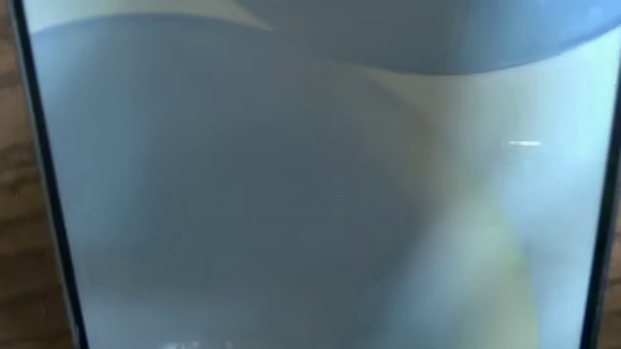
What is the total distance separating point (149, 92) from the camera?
0.246 feet

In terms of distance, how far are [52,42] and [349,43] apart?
36 mm

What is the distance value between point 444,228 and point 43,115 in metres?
0.05

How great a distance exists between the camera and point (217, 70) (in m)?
0.07

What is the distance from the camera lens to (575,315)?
0.08m

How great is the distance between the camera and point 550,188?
0.07 meters

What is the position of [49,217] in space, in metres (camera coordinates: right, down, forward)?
(-0.039, 0.007, 0.091)

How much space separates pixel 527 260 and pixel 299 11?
44 mm

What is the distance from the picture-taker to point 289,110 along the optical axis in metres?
0.07

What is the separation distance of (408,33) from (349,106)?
11mm

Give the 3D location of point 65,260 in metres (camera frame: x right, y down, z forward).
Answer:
(-0.034, 0.012, 0.083)

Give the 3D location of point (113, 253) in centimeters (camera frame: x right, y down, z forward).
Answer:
(-2.7, 1.1, 8.2)

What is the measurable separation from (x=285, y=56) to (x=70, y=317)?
0.05 meters

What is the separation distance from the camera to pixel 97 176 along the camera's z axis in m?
0.08

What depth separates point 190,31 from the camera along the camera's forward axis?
2.86 inches

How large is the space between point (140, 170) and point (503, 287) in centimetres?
5.2

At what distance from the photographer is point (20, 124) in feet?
0.29

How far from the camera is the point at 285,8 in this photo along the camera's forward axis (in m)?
0.07
